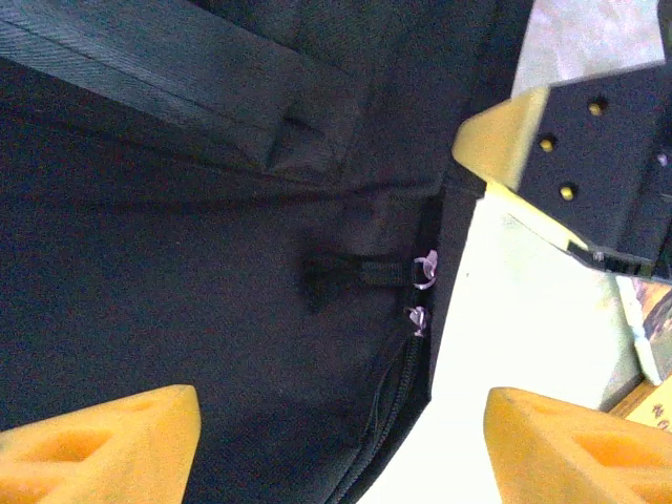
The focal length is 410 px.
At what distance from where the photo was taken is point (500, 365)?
260 mm

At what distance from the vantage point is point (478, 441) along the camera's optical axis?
9.89 inches

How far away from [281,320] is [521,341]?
16.8 centimetres

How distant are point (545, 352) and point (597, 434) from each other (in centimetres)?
23.4

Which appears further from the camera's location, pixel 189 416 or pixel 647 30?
pixel 647 30

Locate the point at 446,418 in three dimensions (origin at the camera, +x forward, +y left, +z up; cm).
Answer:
(24.1, -6.5, -9.8)

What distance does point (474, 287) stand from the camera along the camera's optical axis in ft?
0.827

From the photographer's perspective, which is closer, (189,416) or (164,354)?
(189,416)

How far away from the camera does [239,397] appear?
18.5cm

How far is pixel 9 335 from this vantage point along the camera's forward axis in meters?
0.147

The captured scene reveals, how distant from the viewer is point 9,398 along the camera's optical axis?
149 millimetres

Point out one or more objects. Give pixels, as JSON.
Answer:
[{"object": "zip pulls", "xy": [422, 271]}]

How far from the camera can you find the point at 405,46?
0.179 m

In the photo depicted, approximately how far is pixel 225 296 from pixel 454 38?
0.154 m

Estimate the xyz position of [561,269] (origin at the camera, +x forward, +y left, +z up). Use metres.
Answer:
(0.288, -0.158, -0.012)

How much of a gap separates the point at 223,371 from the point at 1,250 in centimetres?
9.4

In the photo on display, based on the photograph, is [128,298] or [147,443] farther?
[128,298]

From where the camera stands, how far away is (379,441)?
215 mm
